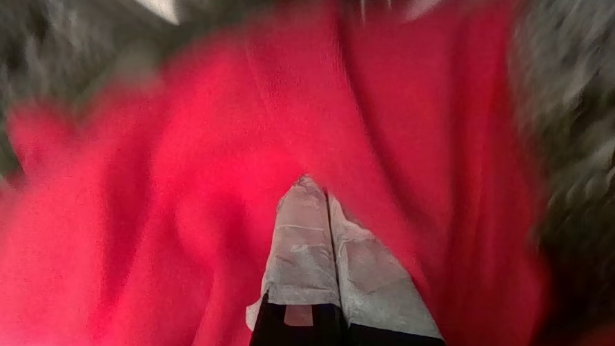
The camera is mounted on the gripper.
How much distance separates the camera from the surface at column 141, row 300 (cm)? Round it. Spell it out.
twelve centimetres
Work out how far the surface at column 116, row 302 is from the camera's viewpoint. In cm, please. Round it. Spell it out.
twelve centimetres
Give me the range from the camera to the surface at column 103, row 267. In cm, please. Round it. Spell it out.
twelve centimetres
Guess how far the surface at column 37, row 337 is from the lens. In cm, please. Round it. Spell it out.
twelve centimetres
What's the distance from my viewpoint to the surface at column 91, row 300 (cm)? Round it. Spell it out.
twelve centimetres
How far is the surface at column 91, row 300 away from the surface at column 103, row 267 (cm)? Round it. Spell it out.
one centimetre
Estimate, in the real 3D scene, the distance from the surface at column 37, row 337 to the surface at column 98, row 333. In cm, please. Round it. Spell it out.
two centimetres
